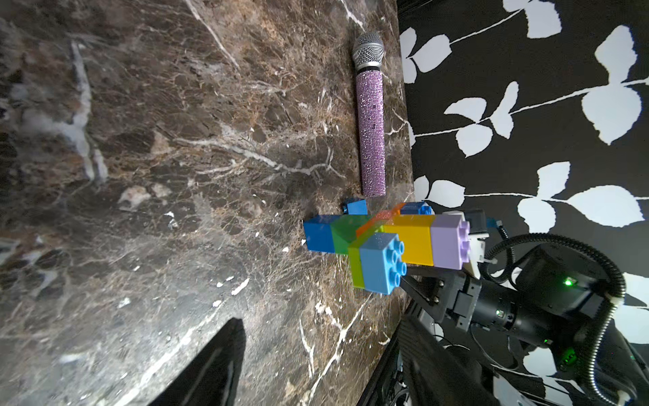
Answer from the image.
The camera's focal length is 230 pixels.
Question: After mirroring the image top-to-bottom, on which side of the gripper, right or left, would the yellow brick at x=411, y=226 sit?
Answer: right

Question: In a camera coordinate system whose z axis points into the scene, would the yellow brick at x=411, y=226 sit at a higher z than the glittery microphone?
Answer: no

Question: Suppose a cable pulls the yellow brick at x=411, y=226 and the glittery microphone toward the lens at the same speed. Does the yellow brick at x=411, y=226 arrive first?
Answer: yes

